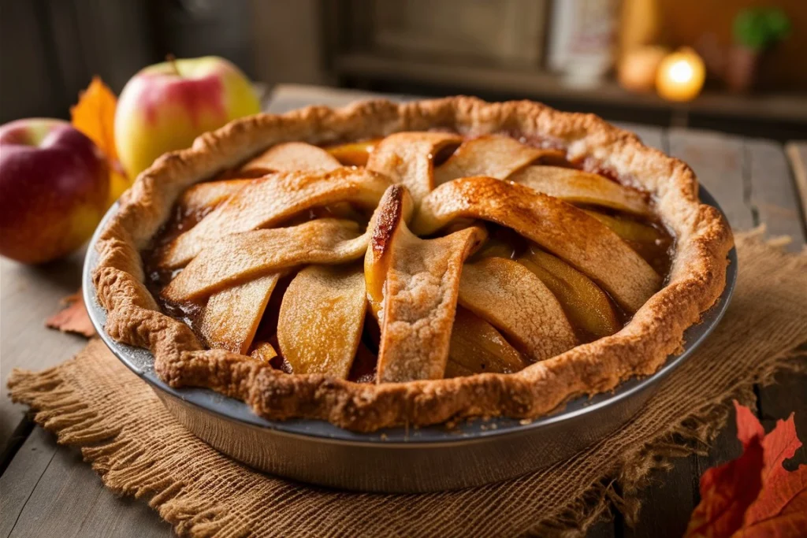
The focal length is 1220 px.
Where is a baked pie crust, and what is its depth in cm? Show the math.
Pixel: (412, 261)
Edges: (98, 266), (727, 251)
Size in pixels = √((727 - 98)² + (266 - 251)²) = 629 px
Real size ≈ 24.3 cm
Depth = focal length · real size / size in pixels = 1220 · 24.3 / 629 = 47.1 cm
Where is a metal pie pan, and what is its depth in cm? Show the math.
Pixel: (398, 444)
Edges: (165, 406), (620, 425)
Size in pixels = √((620 - 165)² + (425 - 406)²) = 455 px
Real size ≈ 16.1 cm
Depth = focal length · real size / size in pixels = 1220 · 16.1 / 455 = 43.2 cm
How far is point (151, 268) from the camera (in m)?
0.50
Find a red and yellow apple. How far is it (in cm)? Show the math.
Pixel: (177, 106)
Edges: (114, 139), (242, 74)
Size in pixels = √((242 - 114)² + (139 - 74)²) = 144 px
Real size ≈ 7.5 cm
Depth = focal length · real size / size in pixels = 1220 · 7.5 / 144 = 63.5 cm
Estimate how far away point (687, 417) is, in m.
0.49
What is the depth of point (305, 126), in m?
0.58
